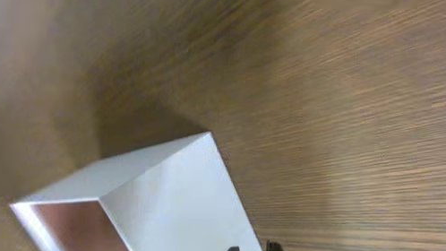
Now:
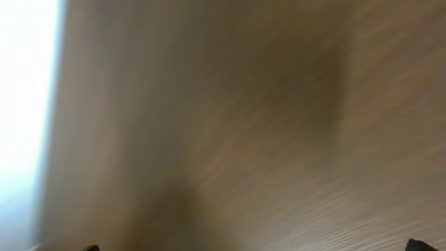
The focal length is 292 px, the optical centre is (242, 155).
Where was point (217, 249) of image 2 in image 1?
[280, 125]
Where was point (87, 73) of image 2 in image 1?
out of view
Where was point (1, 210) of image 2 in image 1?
out of view
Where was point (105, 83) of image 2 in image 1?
out of view
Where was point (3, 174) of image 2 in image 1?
out of view
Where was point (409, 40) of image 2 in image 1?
out of view
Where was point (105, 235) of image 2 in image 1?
[49, 95]
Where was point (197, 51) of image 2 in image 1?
out of view
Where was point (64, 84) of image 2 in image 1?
out of view
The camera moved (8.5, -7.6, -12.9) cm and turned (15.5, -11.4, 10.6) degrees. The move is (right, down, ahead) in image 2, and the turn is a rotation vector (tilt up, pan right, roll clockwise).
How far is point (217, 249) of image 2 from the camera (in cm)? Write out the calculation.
Match in image 1: (280, 125)
Lens distortion: small
Corrected for the turn = (280, 125) rotated by (-15.5, 11.4, -10.6) degrees = (343, 192)
Disparity in x = 343 - 217 = 126 px
Pixels from centre = 343 - 242 = 101 px
Depth = (focal length * move right - pixels from centre * move ahead) / disparity = (292 * 8.5 - 101 * (-12.9)) / 126 = (2482 - (-1302.9)) / 126 = 3784.9 / 126 = 30.0 cm
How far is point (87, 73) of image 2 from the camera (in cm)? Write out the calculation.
Match in image 1: out of view, so can't triangulate
Depth by eye ~ 33.7 cm
